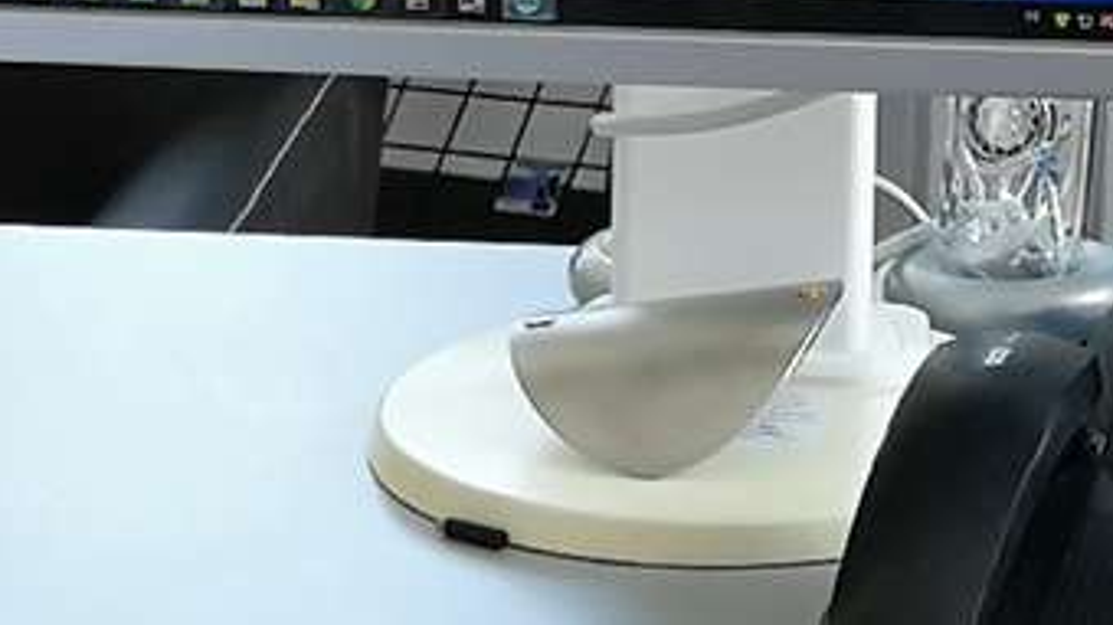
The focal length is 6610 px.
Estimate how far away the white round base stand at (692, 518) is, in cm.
213.2
